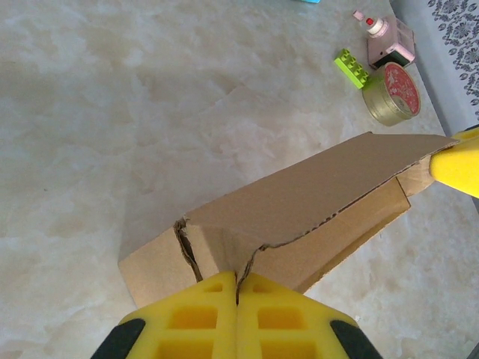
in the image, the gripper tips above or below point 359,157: Below.
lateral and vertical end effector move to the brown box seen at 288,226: Right 0.01 meters, then up 0.02 meters.
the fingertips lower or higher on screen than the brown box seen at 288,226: Lower.
